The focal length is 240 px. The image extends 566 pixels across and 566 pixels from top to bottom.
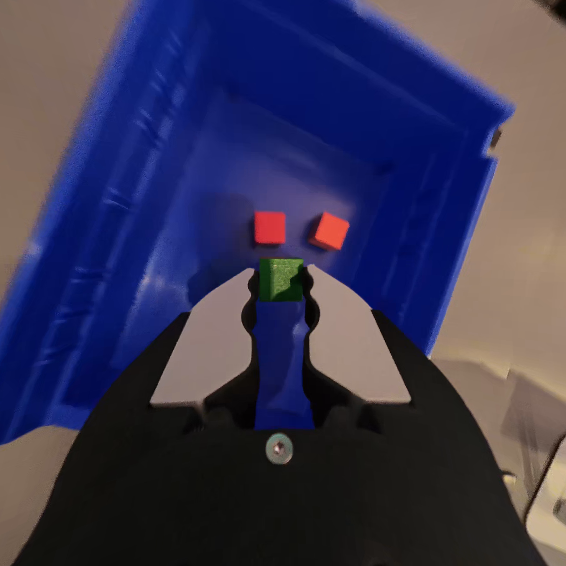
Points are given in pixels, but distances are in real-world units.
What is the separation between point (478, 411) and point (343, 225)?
30.7 cm

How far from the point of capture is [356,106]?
18.2 cm

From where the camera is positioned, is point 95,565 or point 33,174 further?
point 33,174

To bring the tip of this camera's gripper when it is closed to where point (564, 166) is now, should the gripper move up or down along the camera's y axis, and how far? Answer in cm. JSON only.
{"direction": "up", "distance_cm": 13.7}

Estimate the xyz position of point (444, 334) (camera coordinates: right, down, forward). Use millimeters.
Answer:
(183, 58, 269)

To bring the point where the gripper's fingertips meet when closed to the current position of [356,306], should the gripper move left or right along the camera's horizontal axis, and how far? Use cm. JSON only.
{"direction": "right", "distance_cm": 3.1}

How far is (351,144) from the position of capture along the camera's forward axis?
22.0 centimetres

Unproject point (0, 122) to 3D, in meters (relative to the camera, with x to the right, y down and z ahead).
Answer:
(-0.215, -0.122, 0.181)

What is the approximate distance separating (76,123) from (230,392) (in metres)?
0.252

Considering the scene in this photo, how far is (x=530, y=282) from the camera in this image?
0.291m

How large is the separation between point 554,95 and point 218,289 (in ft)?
1.508

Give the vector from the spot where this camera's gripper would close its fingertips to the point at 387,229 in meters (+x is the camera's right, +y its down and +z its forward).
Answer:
(0.097, -0.043, 0.073)

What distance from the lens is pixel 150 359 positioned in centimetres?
7.5

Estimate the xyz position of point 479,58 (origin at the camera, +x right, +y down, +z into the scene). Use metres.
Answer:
(0.218, -0.249, 0.264)

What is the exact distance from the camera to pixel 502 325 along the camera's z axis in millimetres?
285

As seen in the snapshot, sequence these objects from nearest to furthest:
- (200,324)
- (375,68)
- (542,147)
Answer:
(200,324) → (375,68) → (542,147)

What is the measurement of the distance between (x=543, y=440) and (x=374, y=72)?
527 mm

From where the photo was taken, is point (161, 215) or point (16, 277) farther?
point (161, 215)

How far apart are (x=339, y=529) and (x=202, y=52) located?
9.68 inches

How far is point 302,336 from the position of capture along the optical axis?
0.235m

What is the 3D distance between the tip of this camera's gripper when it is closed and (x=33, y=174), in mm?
214

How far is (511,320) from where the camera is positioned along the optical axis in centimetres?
28.7

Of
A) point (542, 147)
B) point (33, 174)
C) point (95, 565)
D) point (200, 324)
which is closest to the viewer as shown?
point (95, 565)

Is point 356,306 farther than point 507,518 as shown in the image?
Yes

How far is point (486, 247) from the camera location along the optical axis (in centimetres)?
27.6

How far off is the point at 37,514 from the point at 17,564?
268mm

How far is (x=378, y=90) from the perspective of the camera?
165 mm
